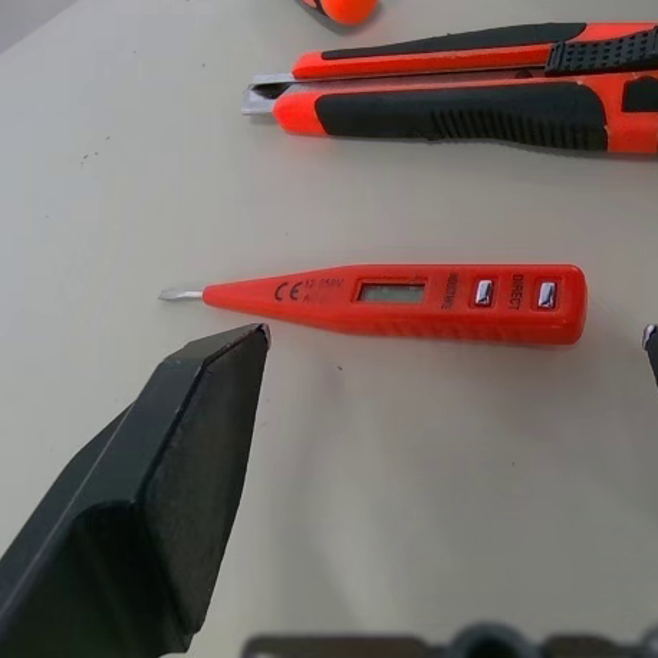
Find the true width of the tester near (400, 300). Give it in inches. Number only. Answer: 0.6
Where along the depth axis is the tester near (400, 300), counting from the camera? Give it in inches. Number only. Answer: 5.2
